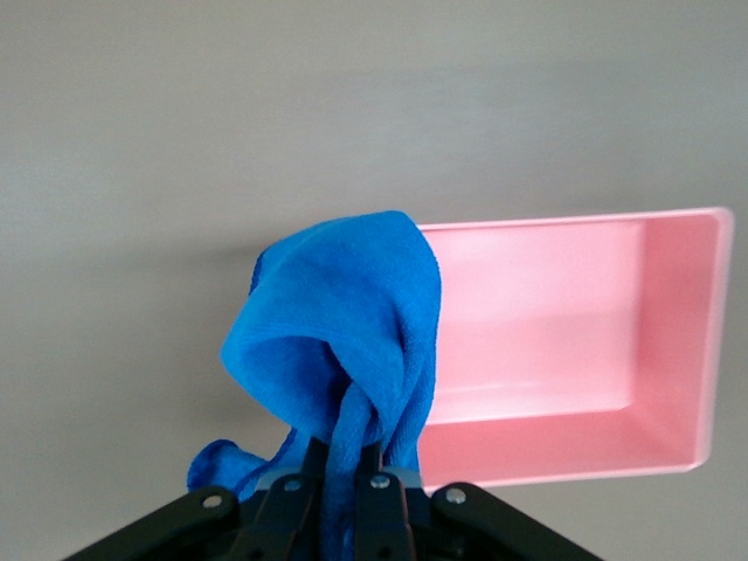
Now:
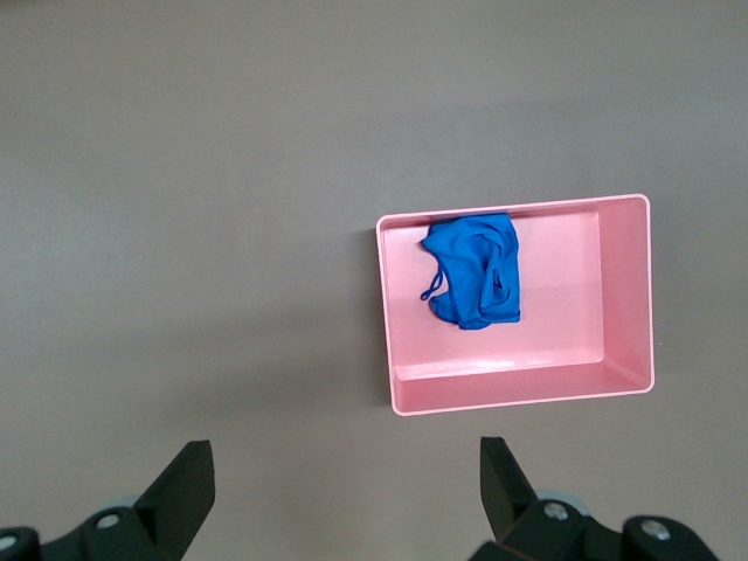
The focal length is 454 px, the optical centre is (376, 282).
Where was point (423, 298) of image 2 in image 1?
hidden
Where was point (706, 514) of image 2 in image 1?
out of view
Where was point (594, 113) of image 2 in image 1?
[653, 85]
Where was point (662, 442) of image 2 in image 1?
[686, 502]
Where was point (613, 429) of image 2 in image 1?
[629, 486]
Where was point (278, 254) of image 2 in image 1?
[212, 263]
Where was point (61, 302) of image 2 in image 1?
out of view
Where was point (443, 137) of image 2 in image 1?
[442, 109]
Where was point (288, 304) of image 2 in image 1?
[225, 329]
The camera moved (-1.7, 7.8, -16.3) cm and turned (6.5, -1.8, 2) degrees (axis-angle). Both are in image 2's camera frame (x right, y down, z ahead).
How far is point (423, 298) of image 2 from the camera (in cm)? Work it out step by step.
Match in image 1: hidden, so can't triangulate
Depth by eye ≈ 63.7 cm
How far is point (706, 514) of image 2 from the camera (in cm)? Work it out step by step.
Match in image 1: out of view, so can't triangulate
Depth by eye ≈ 67.9 cm
